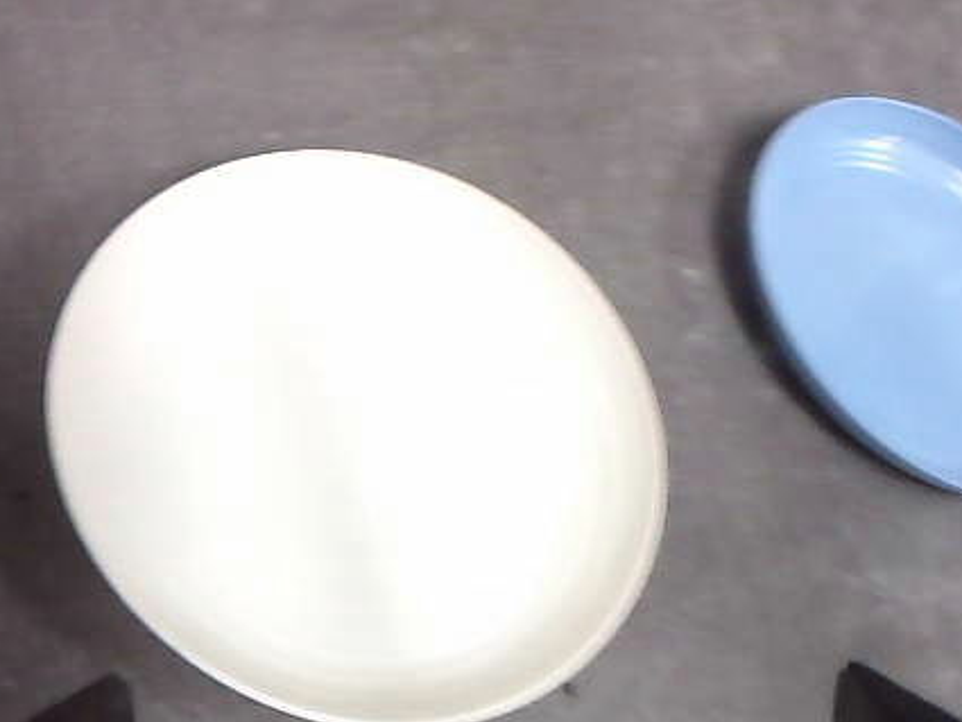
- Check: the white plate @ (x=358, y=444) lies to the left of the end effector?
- yes
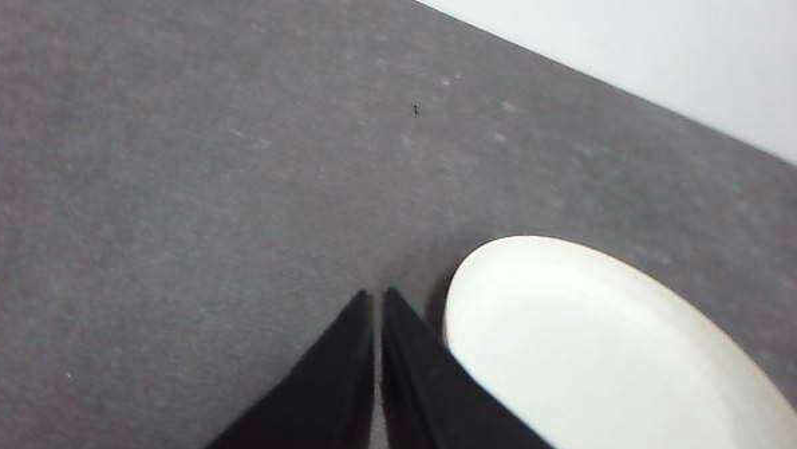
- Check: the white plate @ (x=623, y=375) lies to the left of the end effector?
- no
